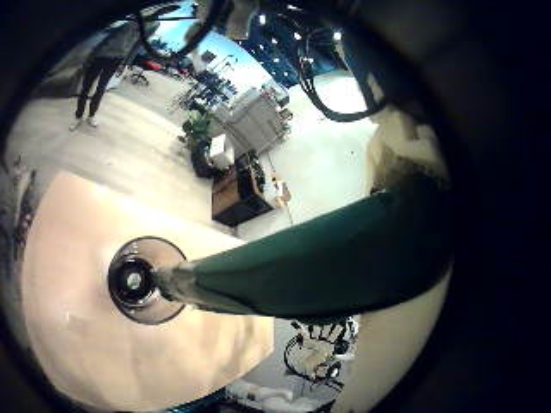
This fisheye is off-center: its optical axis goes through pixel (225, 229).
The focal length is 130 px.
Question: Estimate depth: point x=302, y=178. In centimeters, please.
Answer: Close to 137.2 cm.

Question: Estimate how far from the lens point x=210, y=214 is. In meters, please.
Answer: About 1.760 m from the camera.

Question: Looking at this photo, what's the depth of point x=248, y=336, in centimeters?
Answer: 53.6 cm from the camera.

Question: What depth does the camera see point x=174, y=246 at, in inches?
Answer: 7.2 in from the camera.

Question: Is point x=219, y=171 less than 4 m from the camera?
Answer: yes

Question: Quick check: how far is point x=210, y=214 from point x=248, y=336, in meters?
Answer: ~1.475 m

